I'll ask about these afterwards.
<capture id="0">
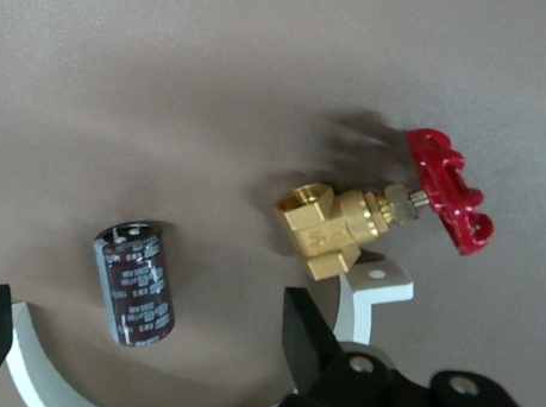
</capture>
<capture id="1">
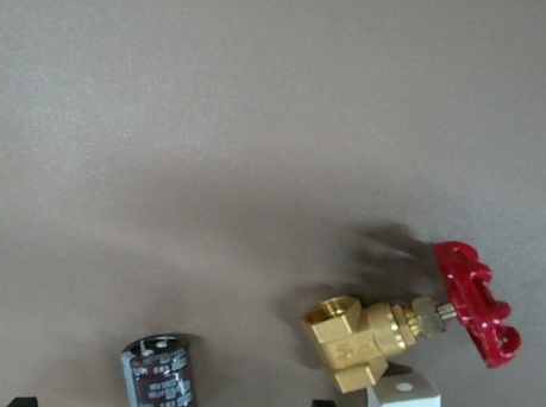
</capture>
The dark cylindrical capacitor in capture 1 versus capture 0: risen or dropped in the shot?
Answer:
Dropped
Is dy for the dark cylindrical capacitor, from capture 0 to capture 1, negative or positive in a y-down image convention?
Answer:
Positive
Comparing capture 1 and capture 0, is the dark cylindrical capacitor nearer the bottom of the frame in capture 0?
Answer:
No
